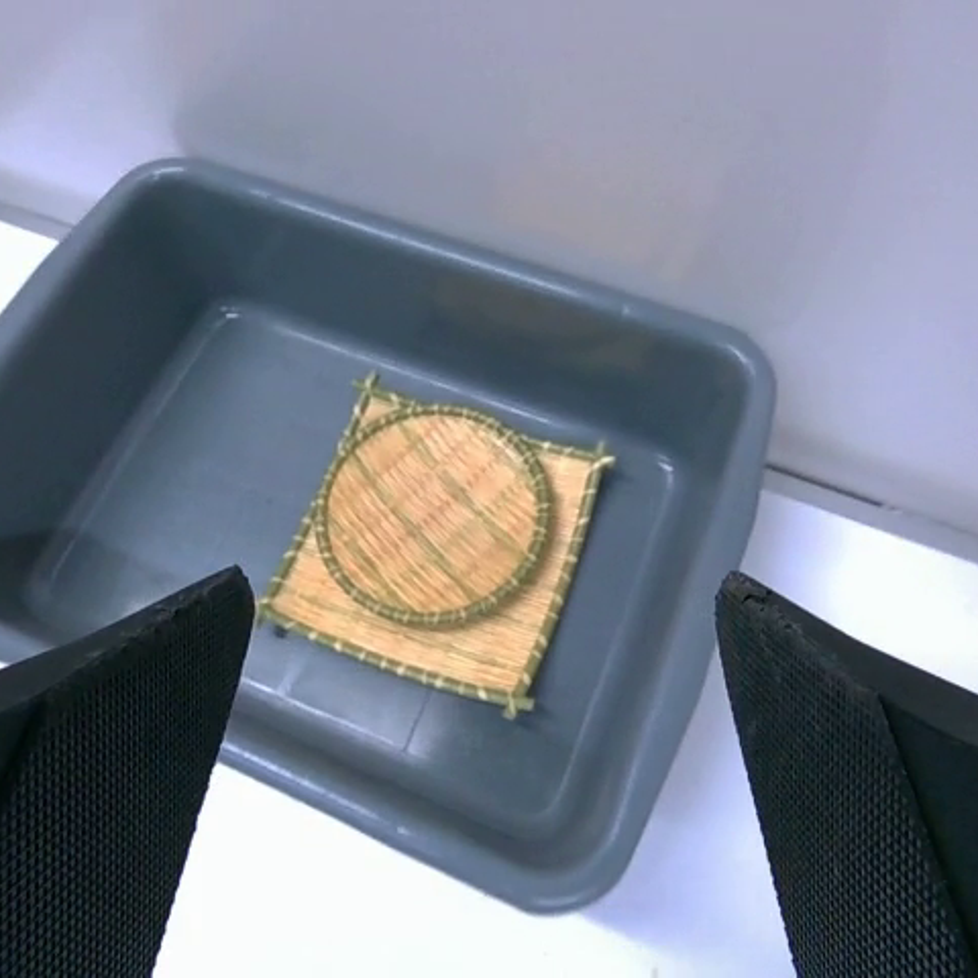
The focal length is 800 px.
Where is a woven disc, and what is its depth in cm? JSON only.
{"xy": [435, 504], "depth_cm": 61.6}
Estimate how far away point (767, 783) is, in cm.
11.9
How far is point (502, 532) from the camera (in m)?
0.599
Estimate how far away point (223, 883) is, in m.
0.536
